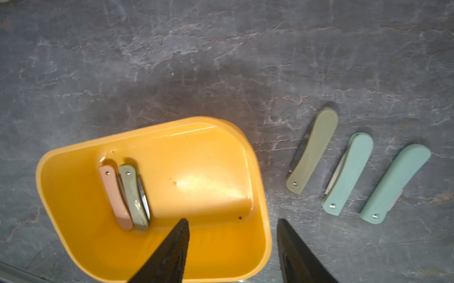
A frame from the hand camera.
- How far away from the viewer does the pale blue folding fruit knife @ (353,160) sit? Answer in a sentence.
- Seen from the camera, the pale blue folding fruit knife @ (353,160) lies at a depth of 0.176 m.
